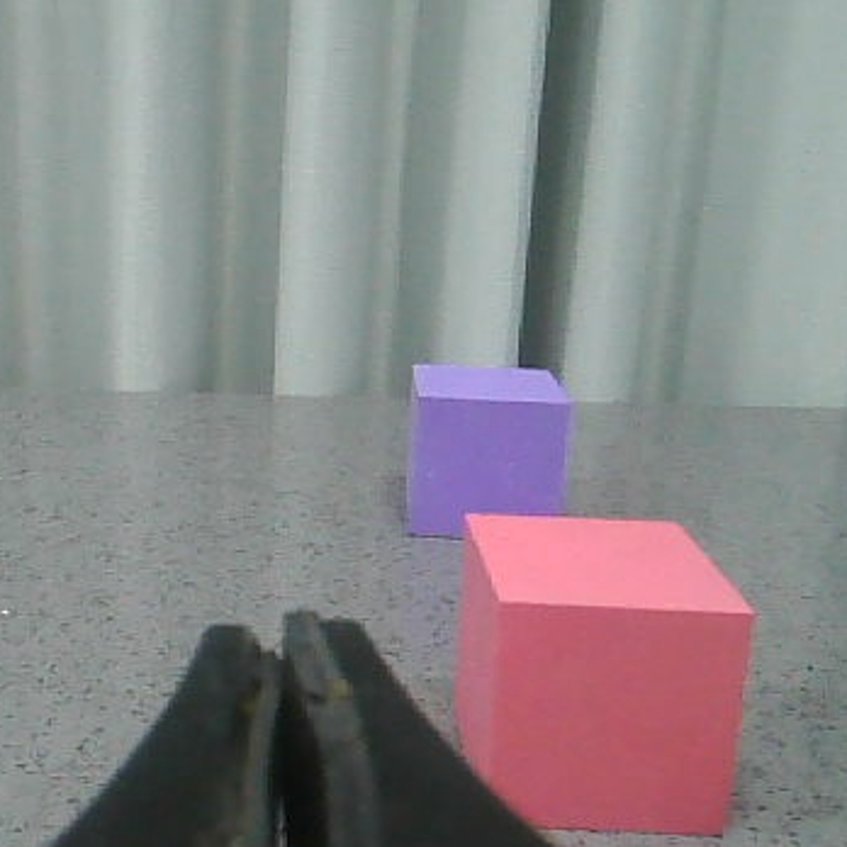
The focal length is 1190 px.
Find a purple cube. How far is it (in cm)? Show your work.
Pixel: (487, 424)
Opposite edges: (412, 448), (565, 456)
Span in pixels = sqrt((565 - 412)^2 + (456 - 448)^2) = 153 px
True span: about 6.1 cm
Distance = focal length * true span / span in pixels = 1190 * 6.1 / 153 = 47.4 cm
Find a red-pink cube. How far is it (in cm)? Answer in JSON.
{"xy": [602, 629], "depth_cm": 28.3}
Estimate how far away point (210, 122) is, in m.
0.69
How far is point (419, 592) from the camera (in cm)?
43.7
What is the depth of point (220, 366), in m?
0.74
